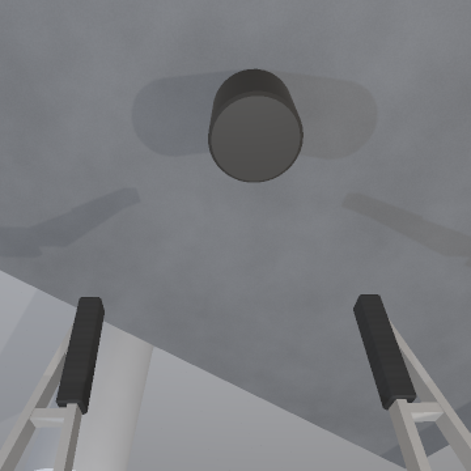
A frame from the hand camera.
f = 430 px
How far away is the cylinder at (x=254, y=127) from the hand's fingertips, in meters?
About 0.071 meters straight-line.
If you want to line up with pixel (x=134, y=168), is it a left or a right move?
For pixel (x=134, y=168), it's left.
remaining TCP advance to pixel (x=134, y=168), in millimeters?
Around 104 millimeters to go.
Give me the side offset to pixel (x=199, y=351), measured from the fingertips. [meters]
For pixel (x=199, y=351): 0.011 meters to the left.
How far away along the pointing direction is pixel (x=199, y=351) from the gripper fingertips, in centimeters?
Pixel (x=199, y=351) is 7.0 centimeters ahead.
